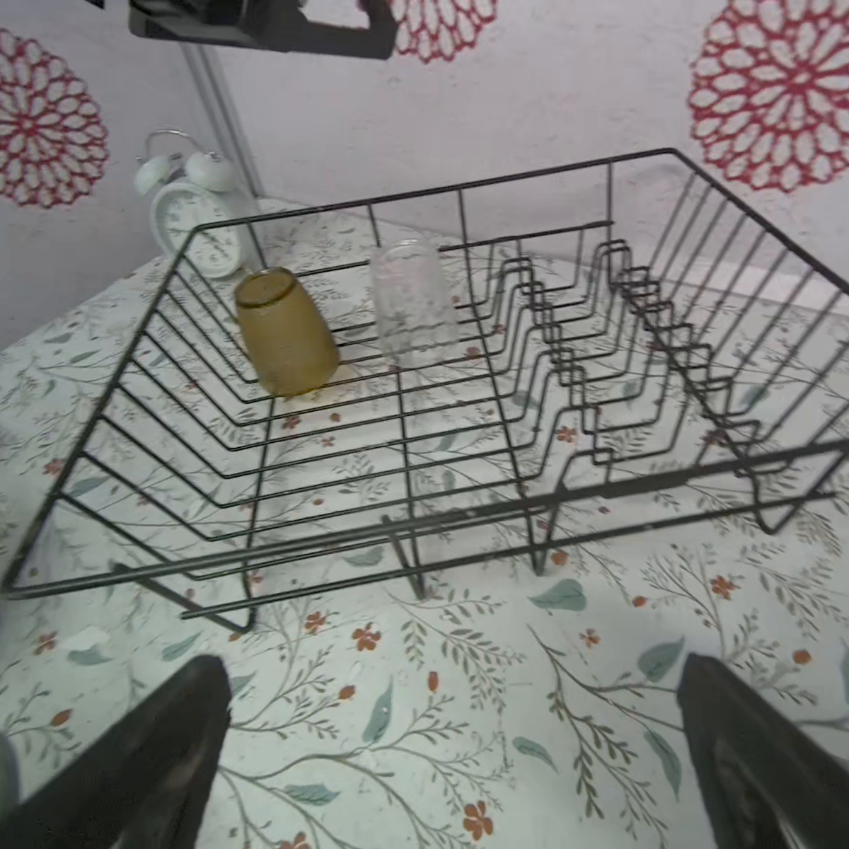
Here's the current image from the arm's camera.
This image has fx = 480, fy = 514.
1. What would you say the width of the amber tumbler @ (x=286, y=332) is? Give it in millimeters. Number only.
66
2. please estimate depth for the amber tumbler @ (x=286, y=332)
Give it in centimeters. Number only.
37.6
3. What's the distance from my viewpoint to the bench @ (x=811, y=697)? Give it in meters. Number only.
0.247
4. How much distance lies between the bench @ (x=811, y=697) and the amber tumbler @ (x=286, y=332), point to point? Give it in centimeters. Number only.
39.8
